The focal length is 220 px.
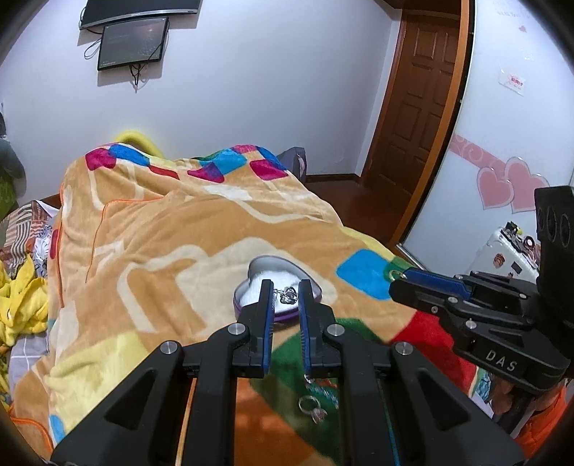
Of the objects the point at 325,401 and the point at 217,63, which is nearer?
the point at 325,401

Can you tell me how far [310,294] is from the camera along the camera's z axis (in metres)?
0.109

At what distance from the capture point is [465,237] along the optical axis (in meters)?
0.877

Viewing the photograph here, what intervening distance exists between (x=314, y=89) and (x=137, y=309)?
1.764 metres

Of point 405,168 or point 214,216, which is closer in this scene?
point 214,216

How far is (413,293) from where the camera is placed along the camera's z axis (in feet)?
0.425

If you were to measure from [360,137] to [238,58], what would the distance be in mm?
1416

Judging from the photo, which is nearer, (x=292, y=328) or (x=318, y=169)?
(x=292, y=328)

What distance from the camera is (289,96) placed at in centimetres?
139.8

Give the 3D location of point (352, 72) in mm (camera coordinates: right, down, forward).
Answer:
(553, -1363, 1468)

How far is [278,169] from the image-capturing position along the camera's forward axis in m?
0.760

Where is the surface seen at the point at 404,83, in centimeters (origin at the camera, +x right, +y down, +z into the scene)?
(104.9, -133.8, 144.7)

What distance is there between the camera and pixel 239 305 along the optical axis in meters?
0.225

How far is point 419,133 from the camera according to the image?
1487 mm

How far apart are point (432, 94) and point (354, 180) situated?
1.268 metres

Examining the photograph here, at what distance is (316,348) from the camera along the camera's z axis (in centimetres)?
7.3

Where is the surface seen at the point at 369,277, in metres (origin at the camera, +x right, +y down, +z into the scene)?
(0.126, 0.068, 0.317)

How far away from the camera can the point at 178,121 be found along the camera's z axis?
44.96 inches

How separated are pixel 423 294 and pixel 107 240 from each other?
495 mm

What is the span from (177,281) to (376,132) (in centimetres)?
218.4

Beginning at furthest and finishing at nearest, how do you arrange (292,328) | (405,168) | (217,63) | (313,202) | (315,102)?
(405,168)
(315,102)
(217,63)
(313,202)
(292,328)

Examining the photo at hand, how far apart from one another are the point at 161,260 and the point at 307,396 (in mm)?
255

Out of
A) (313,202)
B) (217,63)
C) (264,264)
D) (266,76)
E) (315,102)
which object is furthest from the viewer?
(315,102)
